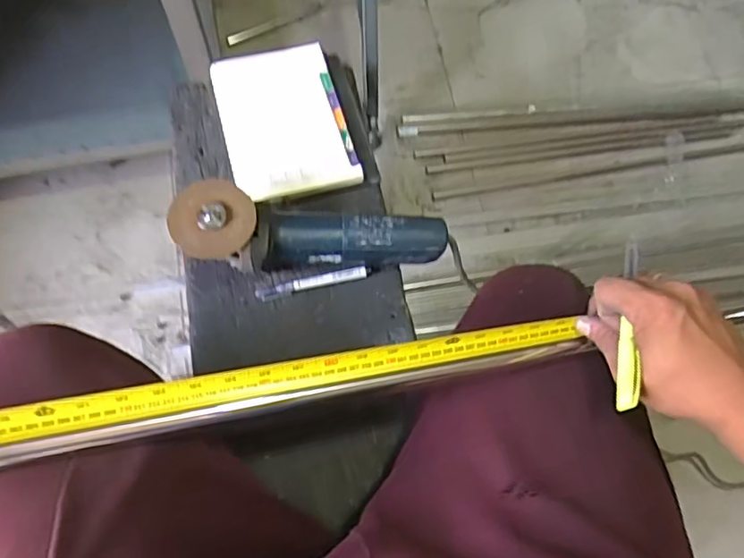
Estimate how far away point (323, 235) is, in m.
0.612
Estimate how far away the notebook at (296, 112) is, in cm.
74.3
